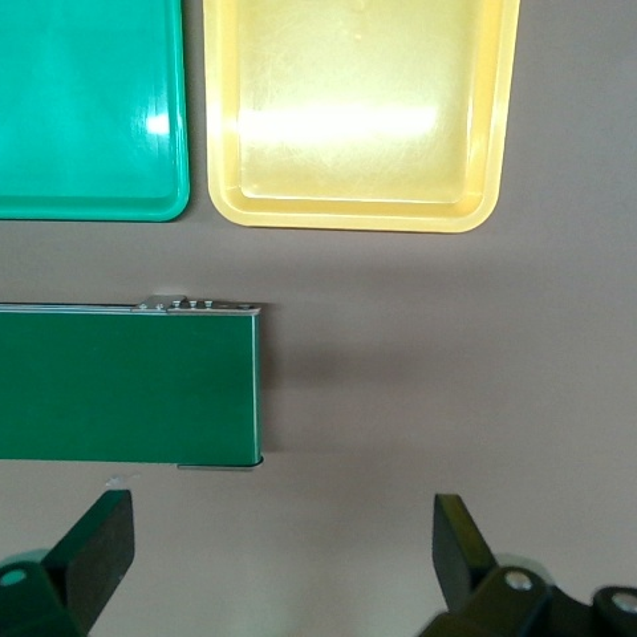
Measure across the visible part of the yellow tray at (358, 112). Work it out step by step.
Real span ≈ 26.3 cm
Edges: (209, 116), (506, 116)
Span in the image = 506 - 209 = 297 px
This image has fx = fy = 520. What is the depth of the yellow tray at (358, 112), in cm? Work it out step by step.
Depth = focal length · real span / span in the image = 520 · 26.3 / 297 = 46.0 cm
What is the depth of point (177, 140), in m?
0.47
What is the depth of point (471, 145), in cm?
47.8
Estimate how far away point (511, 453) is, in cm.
56.0
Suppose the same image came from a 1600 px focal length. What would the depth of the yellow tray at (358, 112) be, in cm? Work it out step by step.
Depth = focal length · real span / span in the image = 1600 · 26.3 / 297 = 141.7 cm
